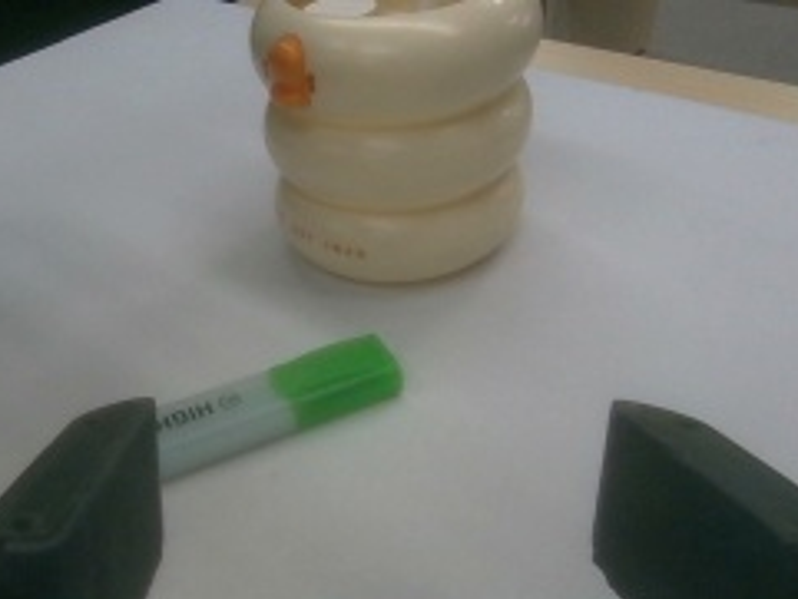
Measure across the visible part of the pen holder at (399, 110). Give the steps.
Actual span ≈ 9.3 cm
Opposite edges: (266, 140), (524, 140)
Apparent span = 524 - 266 = 258 px
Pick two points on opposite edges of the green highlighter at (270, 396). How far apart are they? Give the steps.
Actual span ≈ 2.2 cm
Opposite edges: (262, 373), (285, 435)
Apparent span = √((285 - 262)² + (435 - 373)²) = 66 px
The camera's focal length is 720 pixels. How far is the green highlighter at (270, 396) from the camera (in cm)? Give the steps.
Depth = focal length · actual span / apparent span = 720 · 2.2 / 66 = 24.0 cm
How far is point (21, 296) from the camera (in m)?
0.31
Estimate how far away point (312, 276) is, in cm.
29.8
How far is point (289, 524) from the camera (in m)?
0.21
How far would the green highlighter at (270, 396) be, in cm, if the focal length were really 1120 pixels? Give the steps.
Depth = focal length · actual span / apparent span = 1120 · 2.2 / 66 = 37.3 cm
